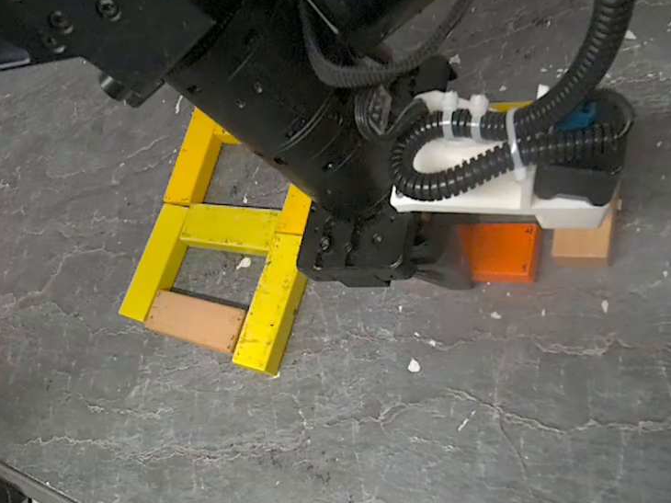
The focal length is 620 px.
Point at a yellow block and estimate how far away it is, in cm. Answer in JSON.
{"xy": [272, 313], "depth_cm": 41.0}
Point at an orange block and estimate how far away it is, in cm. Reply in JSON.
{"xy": [505, 247], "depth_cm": 35.0}
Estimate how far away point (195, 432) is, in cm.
42.6
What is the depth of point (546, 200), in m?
0.25
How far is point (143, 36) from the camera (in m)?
0.18
